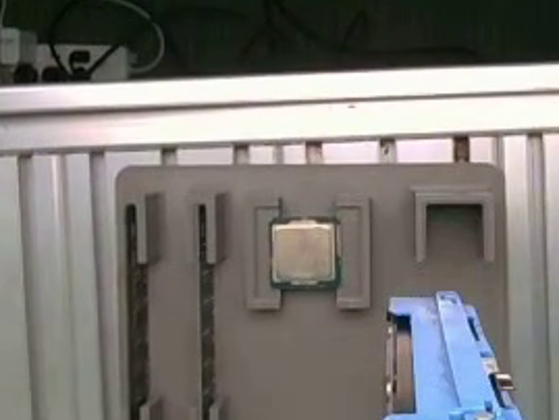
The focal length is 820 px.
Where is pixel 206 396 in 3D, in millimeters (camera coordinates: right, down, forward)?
(-37, 98, 449)

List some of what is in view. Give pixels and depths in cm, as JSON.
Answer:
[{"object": "tray", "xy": [296, 387], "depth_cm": 45.3}, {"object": "square chip", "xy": [304, 252], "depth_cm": 43.5}, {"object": "power strip", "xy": [46, 57], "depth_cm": 133.5}]

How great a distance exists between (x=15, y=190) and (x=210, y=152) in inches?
4.36

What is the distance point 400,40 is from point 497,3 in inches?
6.41

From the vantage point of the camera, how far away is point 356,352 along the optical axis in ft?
1.464

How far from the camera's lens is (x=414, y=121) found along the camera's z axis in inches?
17.32

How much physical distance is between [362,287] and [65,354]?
6.78 inches

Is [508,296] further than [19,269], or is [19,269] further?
[19,269]

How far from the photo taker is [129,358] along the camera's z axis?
446 mm

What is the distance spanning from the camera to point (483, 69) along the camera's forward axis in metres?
0.430

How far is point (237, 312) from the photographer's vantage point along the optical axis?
17.84 inches

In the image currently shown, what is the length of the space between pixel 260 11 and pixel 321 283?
92.1 centimetres

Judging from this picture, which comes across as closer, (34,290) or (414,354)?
(414,354)

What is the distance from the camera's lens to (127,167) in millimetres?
458

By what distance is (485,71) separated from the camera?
1.412ft

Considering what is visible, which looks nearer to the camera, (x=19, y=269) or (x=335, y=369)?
(x=335, y=369)

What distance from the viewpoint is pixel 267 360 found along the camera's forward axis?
1.489ft

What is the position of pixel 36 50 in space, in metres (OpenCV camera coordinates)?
(-0.376, -0.250, 1.337)
